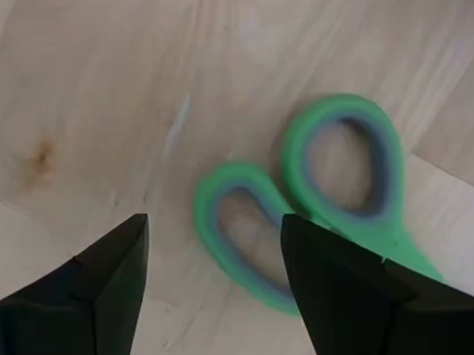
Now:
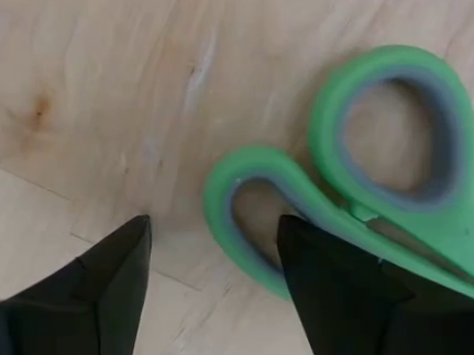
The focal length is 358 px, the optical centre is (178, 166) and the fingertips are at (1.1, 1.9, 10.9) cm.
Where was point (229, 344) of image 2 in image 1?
[210, 354]
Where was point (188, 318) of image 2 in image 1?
[170, 331]
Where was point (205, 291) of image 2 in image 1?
[183, 307]
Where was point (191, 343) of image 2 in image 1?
[174, 354]
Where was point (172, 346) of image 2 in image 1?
out of view
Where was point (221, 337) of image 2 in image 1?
[201, 348]
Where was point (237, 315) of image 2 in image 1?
[212, 329]
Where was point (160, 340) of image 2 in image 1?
[147, 349]
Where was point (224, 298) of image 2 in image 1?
[200, 313]
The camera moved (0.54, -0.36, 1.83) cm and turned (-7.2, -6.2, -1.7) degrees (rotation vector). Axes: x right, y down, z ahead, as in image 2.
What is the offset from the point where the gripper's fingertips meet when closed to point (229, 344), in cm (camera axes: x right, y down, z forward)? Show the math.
In image 1: (210, 354)
Lens distortion: small
Corrected for the turn = (210, 354) rotated by (7.2, 6.2, 1.7) degrees = (242, 303)
Parallax in y = 303 - 344 = -41 px
Pixels from centre = 303 - 166 = 137 px
Depth = (focal length · move down - pixels from centre · move ahead) / parallax = (358 · (-0.36) - 137 · 1.83) / (-41) = (-128.88 - 250.71) / (-41) = -379.59 / (-41) = 9.3 cm
Right of the camera = (x - centre x) · depth / focal length = (229 - 178) · 9.3 / 358 = 1.3 cm
Down from the camera = (y - centre y) · depth / focal length = (344 - 166) · 9.3 / 358 = 4.6 cm
Offset = (right, down, depth) - fingertips = (1.3, 4.6, 9.3) - (1.1, 1.9, 10.9) = (0.2, 2.7, -1.6) cm
If I closed now, would that point be between the fingertips? no
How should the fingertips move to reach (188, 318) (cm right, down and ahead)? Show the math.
In image 1: (170, 331)
Lens distortion: small
Corrected for the turn = (170, 331) rotated by (7.2, 6.2, 1.7) degrees = (204, 280)
Parallax in y = 280 - 318 = -38 px
Pixels from centre = 280 - 166 = 114 px
Depth = (focal length · move down - pixels from centre · move ahead) / parallax = (358 · (-0.36) - 114 · 1.83) / (-38) = (-128.88 - 208.62) / (-38) = -337.5 / (-38) = 8.9 cm
Right of the camera = (x - centre x) · depth / focal length = (188 - 178) · 8.9 / 358 = 0.2 cm
Down from the camera = (y - centre y) · depth / focal length = (318 - 166) · 8.9 / 358 = 3.8 cm
Offset = (right, down, depth) - fingertips = (0.2, 3.8, 8.9) - (1.1, 1.9, 10.9) = (-0.9, 1.9, -2.0) cm
If I closed now, would that point be between the fingertips? maybe
